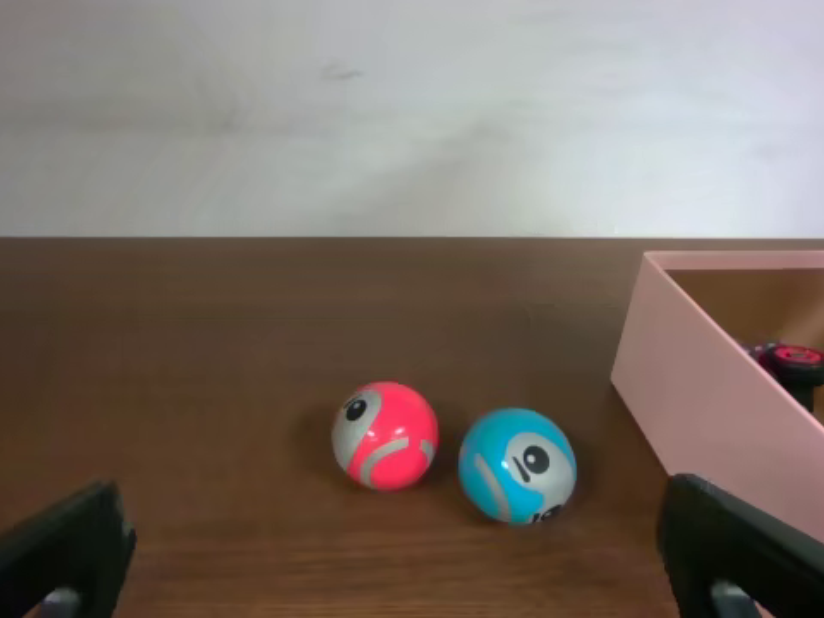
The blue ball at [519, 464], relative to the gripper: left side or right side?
right
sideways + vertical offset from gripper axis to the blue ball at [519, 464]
right by 0.057 metres; down by 0.112 metres
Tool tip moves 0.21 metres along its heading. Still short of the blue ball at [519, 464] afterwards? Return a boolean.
false
